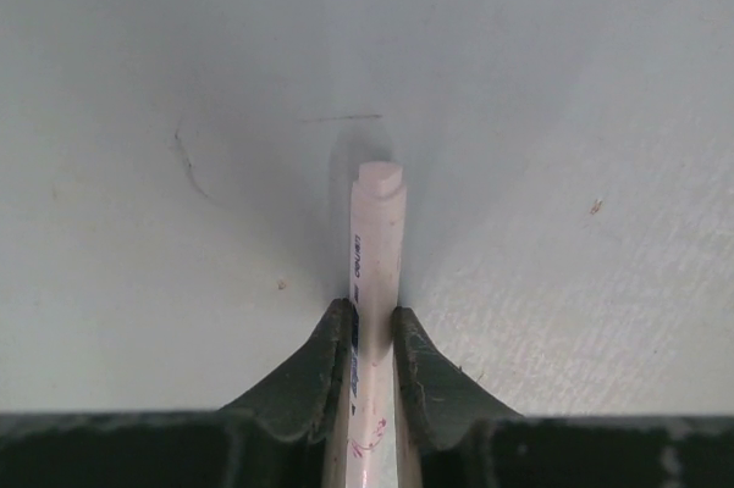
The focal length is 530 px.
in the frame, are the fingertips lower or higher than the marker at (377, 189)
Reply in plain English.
The fingertips are lower in the frame.

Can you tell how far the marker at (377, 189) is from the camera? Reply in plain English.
4.9 inches.

